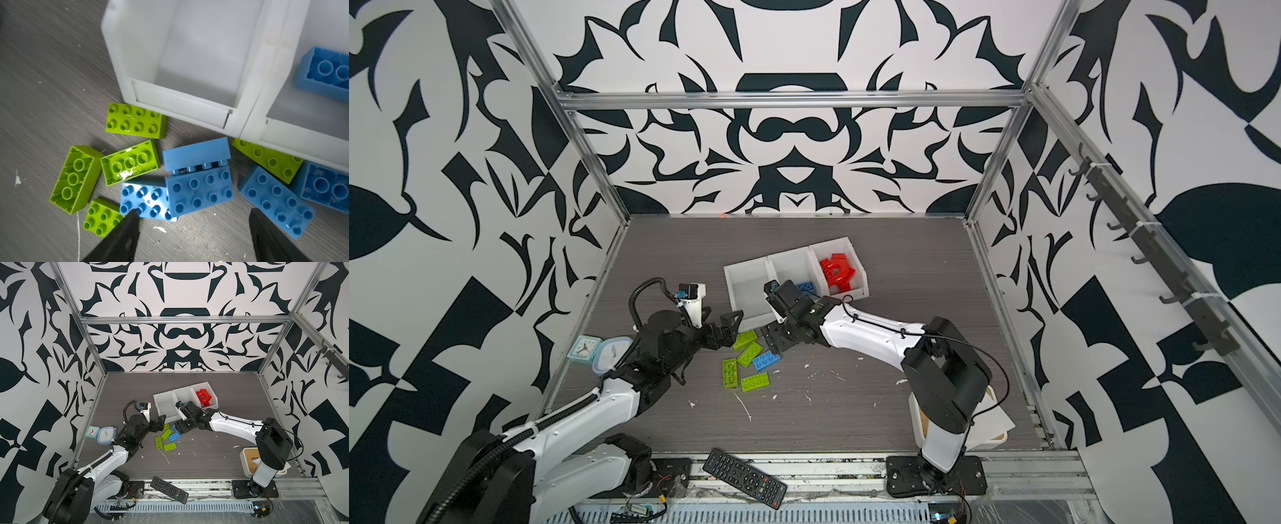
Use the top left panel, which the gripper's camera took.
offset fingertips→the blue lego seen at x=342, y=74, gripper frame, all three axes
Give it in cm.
right by 14.0; up by 7.0; forward by 8.3
